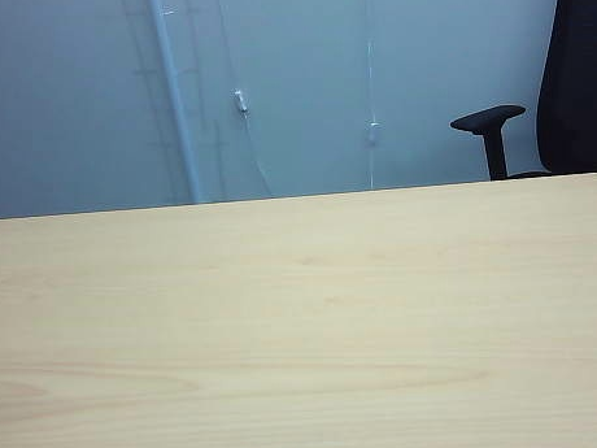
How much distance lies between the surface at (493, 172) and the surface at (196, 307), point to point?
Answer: 130.2 cm
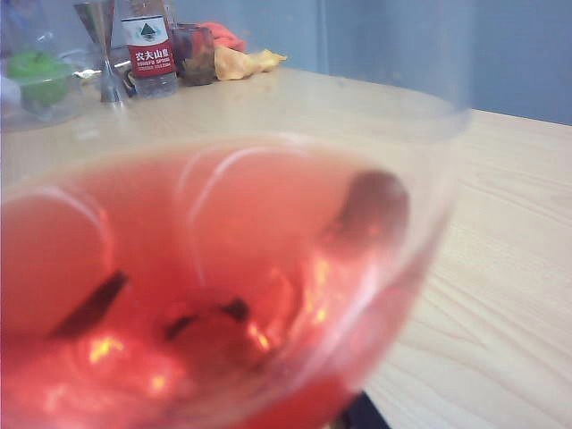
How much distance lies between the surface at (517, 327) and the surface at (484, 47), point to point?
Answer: 50.0 cm
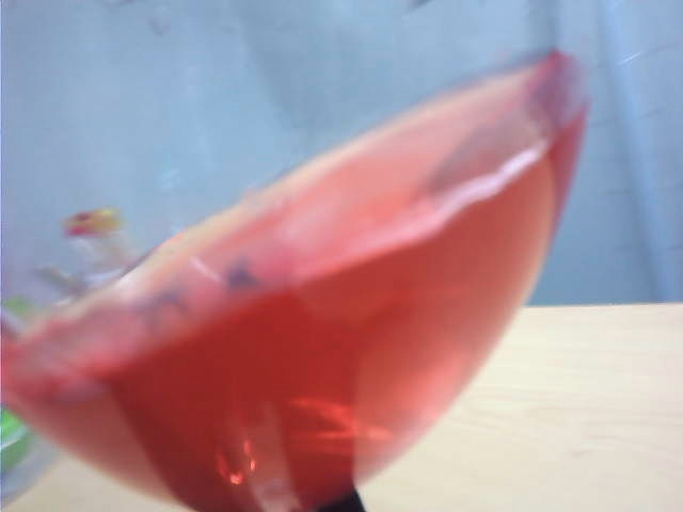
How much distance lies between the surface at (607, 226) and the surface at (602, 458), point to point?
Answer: 150.4 cm
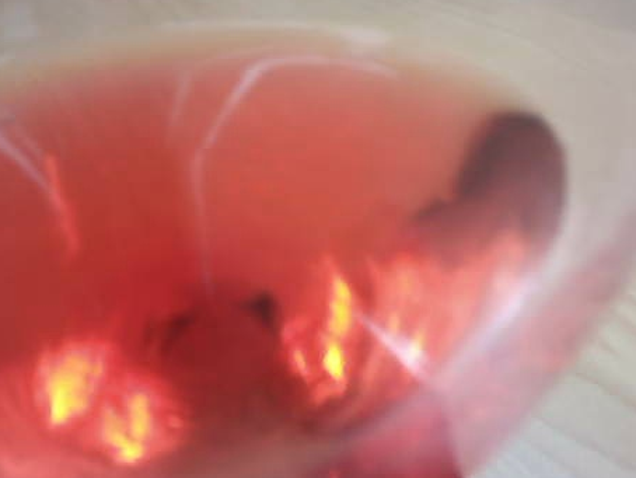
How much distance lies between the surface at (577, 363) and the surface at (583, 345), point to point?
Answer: 0.9 cm
